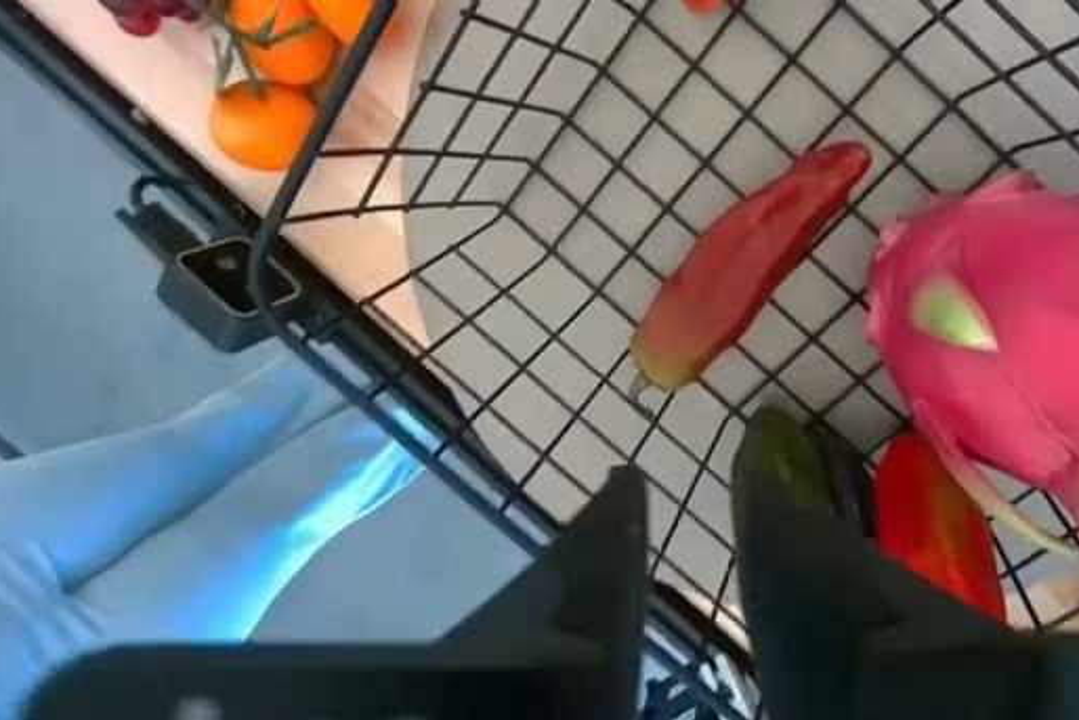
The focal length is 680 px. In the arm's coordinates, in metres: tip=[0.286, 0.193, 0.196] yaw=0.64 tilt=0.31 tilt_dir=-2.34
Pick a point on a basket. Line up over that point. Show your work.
Basket: pixel (611, 112)
Where the gripper would land: (790, 252)
Gap right in the picture ≈ -0.081 m
Gap up in the picture ≈ 0.049 m
Picture right, in the arm's axes = (cos(yaw), sin(yaw)) = (cos(0.64), sin(0.64)) = (0.802, 0.597)
Picture up, in the arm's axes = (-sin(yaw), cos(yaw)) = (-0.597, 0.802)
Move = gap right * picture right + gap up * picture up = -0.081 * (0.802, 0.597) + 0.049 * (-0.597, 0.802) = (-0.094, -0.009) m
New position = tip + move = (0.286, 0.193) + (-0.094, -0.009) = (0.192, 0.184) m
Length of the move = sqrt((-0.094)^2 + (-0.009)^2) = 0.094 m
Lined up before moving (within 0.02 m)? 0.094 >= 0.02, so no
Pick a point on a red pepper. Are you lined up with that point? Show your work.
Red pepper: pixel (746, 252)
Where the gripper would land: (790, 252)
Gap right in the picture ≈ -0.017 m
Gap up in the picture ≈ -0.001 m
Picture right, in the arm's axes = (cos(yaw), sin(yaw)) = (cos(0.64), sin(0.64)) = (0.802, 0.597)
Picture up, in the arm's axes = (-sin(yaw), cos(yaw)) = (-0.597, 0.802)
Move = gap right * picture right + gap up * picture up = -0.017 * (0.802, 0.597) + (-0.001) * (-0.597, 0.802) = (-0.013, -0.011) m
New position = tip + move = (0.286, 0.193) + (-0.013, -0.011) = (0.273, 0.182) m
Length of the move = sqrt((-0.013)^2 + (-0.011)^2) = 0.017 m
Lined up (within 0.02 m)? 0.017 < 0.02, so yes
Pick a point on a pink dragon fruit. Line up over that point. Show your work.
Pink dragon fruit: pixel (1054, 339)
Where the gripper would land: (790, 252)
Gap right in the picture ≈ 0.076 m
Gap up in the picture ≈ 0.000 m
Picture right, in the arm's axes = (cos(yaw), sin(yaw)) = (cos(0.64), sin(0.64)) = (0.802, 0.597)
Picture up, in the arm's axes = (-sin(yaw), cos(yaw)) = (-0.597, 0.802)
Move = gap right * picture right + gap up * picture up = 0.076 * (0.802, 0.597) + 0.000 * (-0.597, 0.802) = (0.061, 0.045) m
New position = tip + move = (0.286, 0.193) + (0.061, 0.045) = (0.347, 0.238) m
Length of the move = sqrt(0.061^2 + 0.045^2) = 0.076 m
Lined up before moving (within 0.02 m)? 0.076 >= 0.02, so no
